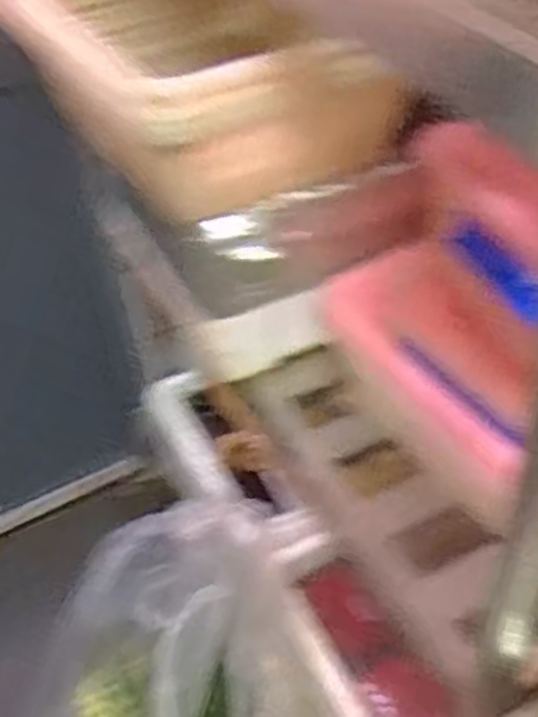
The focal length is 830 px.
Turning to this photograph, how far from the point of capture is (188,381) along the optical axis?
136.7 centimetres

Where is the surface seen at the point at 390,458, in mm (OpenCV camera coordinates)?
(131, 109, 886)

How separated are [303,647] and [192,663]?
151 mm

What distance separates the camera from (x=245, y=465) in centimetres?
122.8

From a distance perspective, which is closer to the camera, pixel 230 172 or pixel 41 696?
pixel 230 172

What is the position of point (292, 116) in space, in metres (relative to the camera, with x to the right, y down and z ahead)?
(0.020, -0.209, 0.725)

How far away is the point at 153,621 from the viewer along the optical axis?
1.17m

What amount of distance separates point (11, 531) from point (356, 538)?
966mm

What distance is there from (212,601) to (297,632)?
0.397ft

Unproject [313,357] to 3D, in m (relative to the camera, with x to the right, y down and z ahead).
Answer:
(0.052, 0.000, 0.963)

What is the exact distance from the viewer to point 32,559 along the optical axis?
158.9cm

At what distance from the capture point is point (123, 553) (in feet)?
3.81

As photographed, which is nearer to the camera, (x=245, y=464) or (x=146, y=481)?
(x=245, y=464)

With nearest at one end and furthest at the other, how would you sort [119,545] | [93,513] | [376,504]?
[376,504] < [119,545] < [93,513]

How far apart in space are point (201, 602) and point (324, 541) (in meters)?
0.18

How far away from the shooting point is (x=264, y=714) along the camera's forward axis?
1014mm

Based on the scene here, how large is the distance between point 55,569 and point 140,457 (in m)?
0.27

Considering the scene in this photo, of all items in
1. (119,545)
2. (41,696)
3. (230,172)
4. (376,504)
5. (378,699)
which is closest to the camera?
(230,172)

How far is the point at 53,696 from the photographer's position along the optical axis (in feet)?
4.10

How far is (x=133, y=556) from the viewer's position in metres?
1.16

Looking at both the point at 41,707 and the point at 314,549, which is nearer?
the point at 314,549

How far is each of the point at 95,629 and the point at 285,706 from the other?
32.2 cm

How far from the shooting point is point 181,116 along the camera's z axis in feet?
2.25
